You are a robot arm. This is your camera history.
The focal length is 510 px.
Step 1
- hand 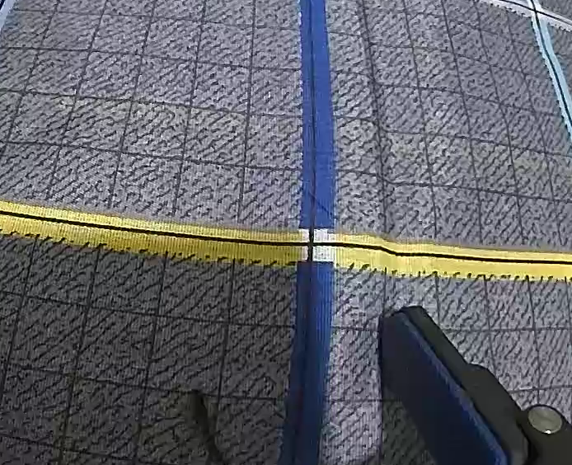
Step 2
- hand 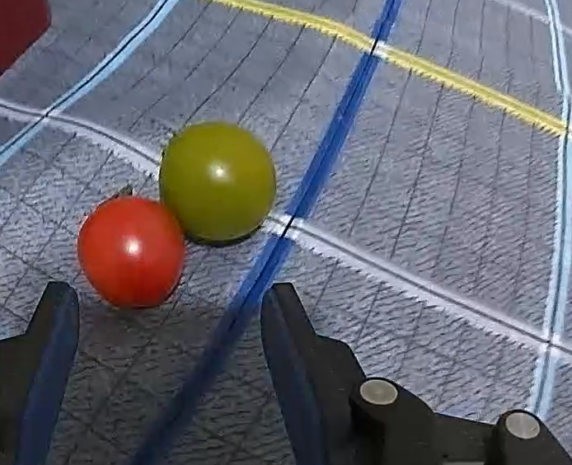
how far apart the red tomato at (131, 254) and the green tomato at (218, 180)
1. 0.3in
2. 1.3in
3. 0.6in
2
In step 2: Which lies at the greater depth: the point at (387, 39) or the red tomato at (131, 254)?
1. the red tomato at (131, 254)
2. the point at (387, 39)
2
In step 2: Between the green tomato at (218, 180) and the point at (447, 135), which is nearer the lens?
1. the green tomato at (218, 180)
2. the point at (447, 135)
1
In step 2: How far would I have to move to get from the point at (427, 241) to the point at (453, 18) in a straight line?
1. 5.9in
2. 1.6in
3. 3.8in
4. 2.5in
1
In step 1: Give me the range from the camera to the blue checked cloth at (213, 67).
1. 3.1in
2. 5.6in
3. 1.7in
2
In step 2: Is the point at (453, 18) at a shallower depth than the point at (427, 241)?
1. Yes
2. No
2
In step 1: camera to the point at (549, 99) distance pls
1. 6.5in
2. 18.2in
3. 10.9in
1
